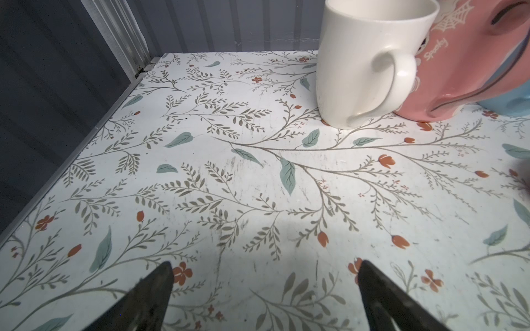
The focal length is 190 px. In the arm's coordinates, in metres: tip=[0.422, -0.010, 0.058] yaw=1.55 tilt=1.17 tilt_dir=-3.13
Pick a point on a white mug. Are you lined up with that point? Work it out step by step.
White mug: pixel (358, 65)
Going straight down, the gripper lands at: (268, 288)
Offset right in the picture ≈ 0.079 m
Offset up in the picture ≈ 0.132 m
Picture right, in the arm's axes = (cos(yaw), sin(yaw)) = (cos(1.55), sin(1.55)) = (0.021, 1.000)
Picture up, in the arm's axes = (-sin(yaw), cos(yaw)) = (-1.000, 0.021)
Move = offset right × picture right + offset up × picture up = 0.079 × (0.021, 1.000) + 0.132 × (-1.000, 0.021) = (-0.130, 0.082) m
Goal = tip + move = (0.422, -0.010) + (-0.130, 0.082) = (0.292, 0.072) m
Length of the move = √((-0.130)² + 0.082²) = 0.154 m
Lined up (within 0.02 m)? 0.154 ≥ 0.02, so no
